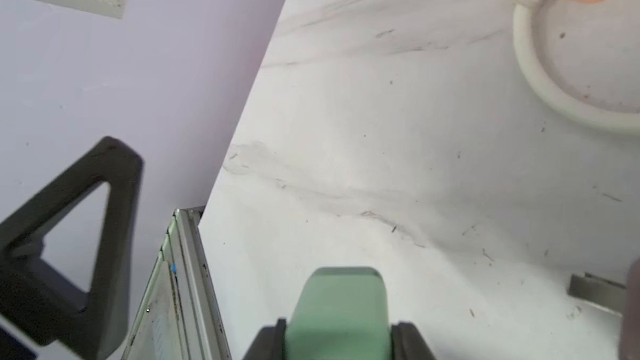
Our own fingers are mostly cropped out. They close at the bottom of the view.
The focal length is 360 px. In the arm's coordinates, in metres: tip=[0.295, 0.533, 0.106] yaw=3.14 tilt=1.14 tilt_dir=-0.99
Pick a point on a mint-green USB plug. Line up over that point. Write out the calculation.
Mint-green USB plug: pixel (341, 298)
Spot straight below the gripper: (337, 344)
Offset right in the picture ≈ 0.003 m
Offset up in the picture ≈ 0.011 m
Picture right, in the arm's axes = (cos(yaw), sin(yaw)) = (cos(3.14), sin(3.14)) = (-1.000, 0.002)
Picture up, in the arm's axes = (-sin(yaw), cos(yaw)) = (-0.002, -1.000)
Move = offset right × picture right + offset up × picture up = 0.003 × (-1.000, 0.002) + 0.011 × (-0.002, -1.000) = (-0.003, -0.011) m
Target = tip + move = (0.295, 0.533) + (-0.003, -0.011) = (0.292, 0.522) m
Length of the move = √((-0.003)² + (-0.011)²) = 0.011 m
Lined up before moving (within 0.02 m)? 0.011 < 0.02, so yes
